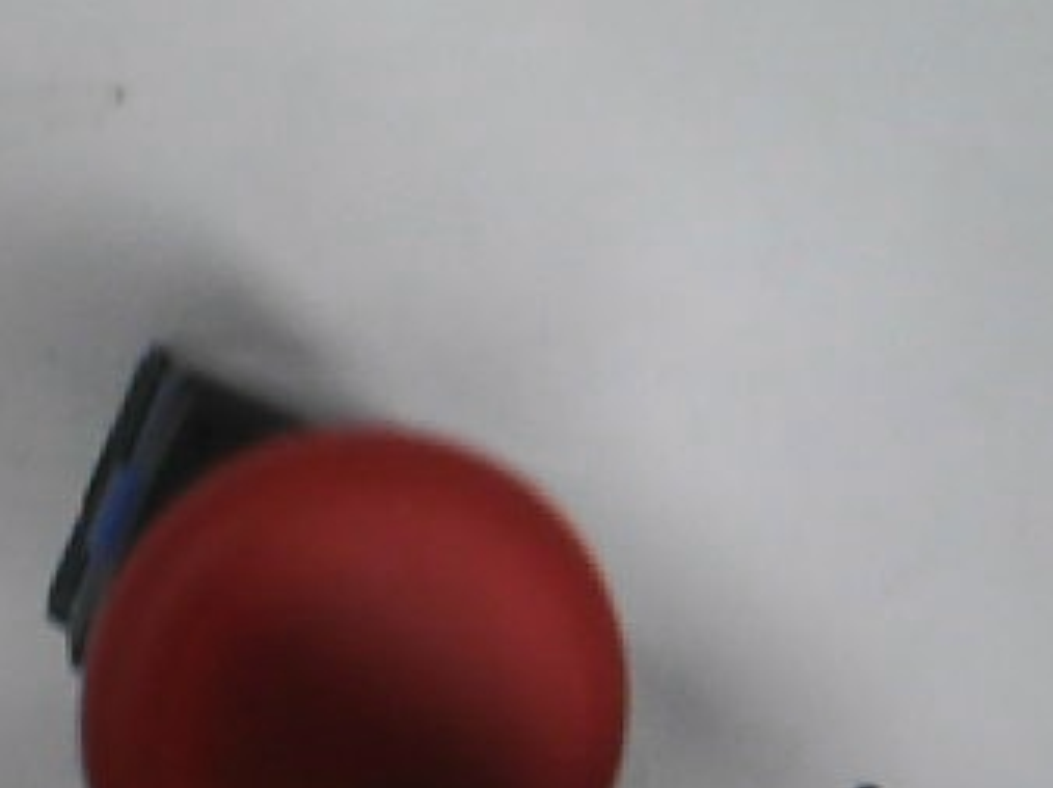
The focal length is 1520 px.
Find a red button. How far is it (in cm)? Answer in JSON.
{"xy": [353, 705], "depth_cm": 10.2}
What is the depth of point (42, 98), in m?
0.162
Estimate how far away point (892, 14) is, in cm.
17.7
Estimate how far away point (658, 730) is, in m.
0.190
